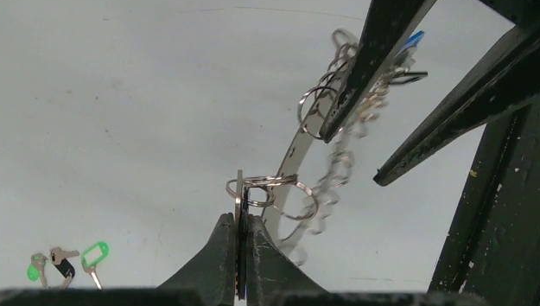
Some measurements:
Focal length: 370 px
> What's the camera depth reading for the loose keys @ (64,264)? (Unit: inches)
20.1 inches
> What's the camera depth reading for the spot at pixel (438,270)? (Unit: inches)
14.5 inches
> What's the camera depth reading for the spot at pixel (368,112)? (Unit: inches)
15.4 inches
> What's the camera depth reading for the spot at pixel (184,188)? (Unit: inches)
17.9 inches
> What's the camera depth reading for the spot at pixel (447,65)? (Unit: inches)
14.5 inches
> What's the camera depth reading for the spot at pixel (179,206)? (Unit: inches)
18.0 inches
